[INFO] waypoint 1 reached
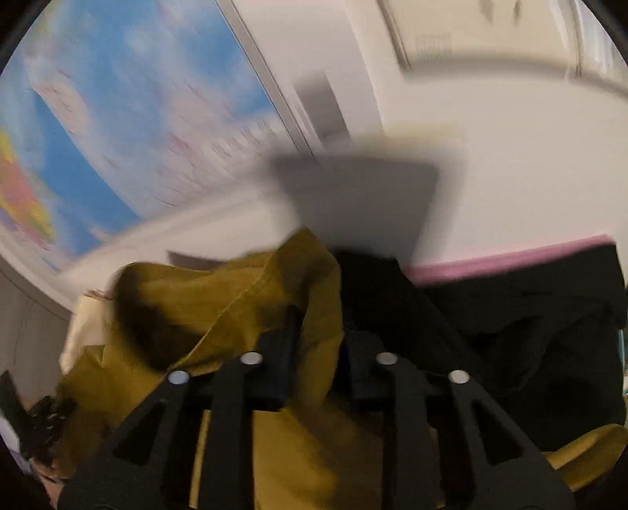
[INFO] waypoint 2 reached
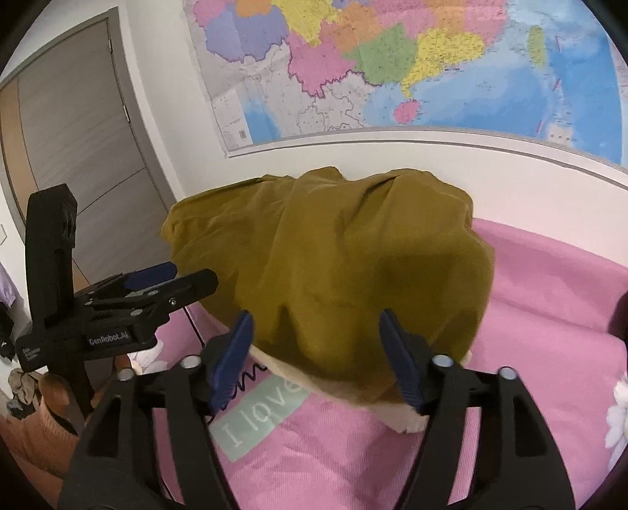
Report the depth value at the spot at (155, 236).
103.4 centimetres or so.
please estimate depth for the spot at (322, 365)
That's 13.9 centimetres.
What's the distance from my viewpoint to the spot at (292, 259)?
Maybe 16.2 centimetres.
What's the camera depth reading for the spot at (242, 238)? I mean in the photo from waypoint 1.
The spot at (242, 238) sits about 19.3 centimetres away.
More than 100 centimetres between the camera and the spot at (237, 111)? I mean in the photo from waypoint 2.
no
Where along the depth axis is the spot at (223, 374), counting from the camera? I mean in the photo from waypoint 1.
Its depth is about 6.6 centimetres.
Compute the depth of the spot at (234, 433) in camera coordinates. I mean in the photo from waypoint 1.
Roughly 4.7 centimetres.
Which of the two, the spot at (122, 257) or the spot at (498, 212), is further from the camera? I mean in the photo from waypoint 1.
Looks like the spot at (122, 257).
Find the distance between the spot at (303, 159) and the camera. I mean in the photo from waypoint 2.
I'd say 39.5 centimetres.
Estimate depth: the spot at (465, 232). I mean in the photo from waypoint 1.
Looks like 15.8 centimetres.
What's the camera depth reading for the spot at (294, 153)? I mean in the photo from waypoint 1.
Maybe 12.0 centimetres.
